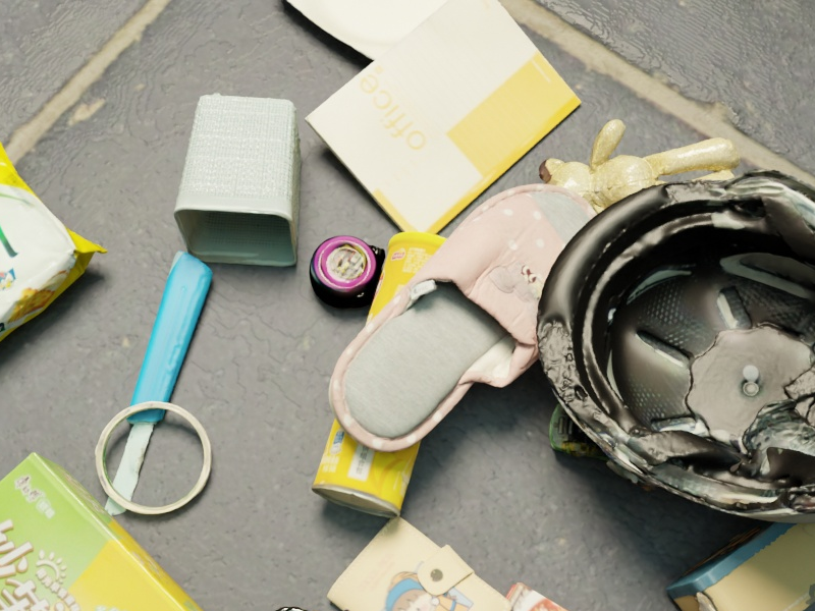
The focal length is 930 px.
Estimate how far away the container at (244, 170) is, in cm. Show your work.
Edges: (234, 95), (234, 264)
Physical size across the line of sight ≈ 13.6 cm
Apparent size = 264 − 95 = 169 px
Distance from the camera = focal length × physical size / apparent size = 930 × 13.6 / 169 = 74.8 cm
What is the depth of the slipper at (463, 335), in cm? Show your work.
Edges: (582, 200), (354, 439)
Physical size across the line of sight ≈ 24.2 cm
Apparent size = √((582 − 354)² + (439 − 200)²) = 330 px
Distance from the camera = focal length × physical size / apparent size = 930 × 24.2 / 330 = 68.2 cm
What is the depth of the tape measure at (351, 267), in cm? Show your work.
Edges: (309, 272), (381, 272)
Physical size across the line of sight ≈ 5.8 cm
Apparent size = 381 − 309 = 72 px
Distance from the camera = focal length × physical size / apparent size = 930 × 5.8 / 72 = 74.9 cm
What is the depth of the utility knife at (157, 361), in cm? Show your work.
Edges: (197, 258), (117, 496)
Physical size across the line of sight ≈ 19.9 cm
Apparent size = √((197 − 117)² + (496 − 258)²) = 251 px
Distance from the camera = focal length × physical size / apparent size = 930 × 19.9 / 251 = 73.7 cm
